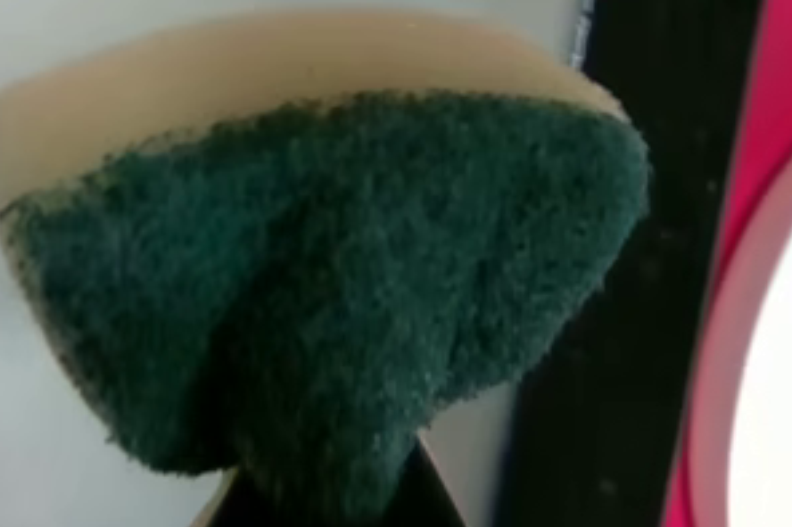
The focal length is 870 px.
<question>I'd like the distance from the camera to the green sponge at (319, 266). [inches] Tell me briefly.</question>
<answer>Seen from the camera, the green sponge at (319, 266) lies at a depth of 2.9 in.</answer>
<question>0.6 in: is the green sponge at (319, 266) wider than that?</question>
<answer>Yes.</answer>
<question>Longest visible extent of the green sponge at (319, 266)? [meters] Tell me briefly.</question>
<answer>Judging from the image, the green sponge at (319, 266) is about 0.055 m long.</answer>
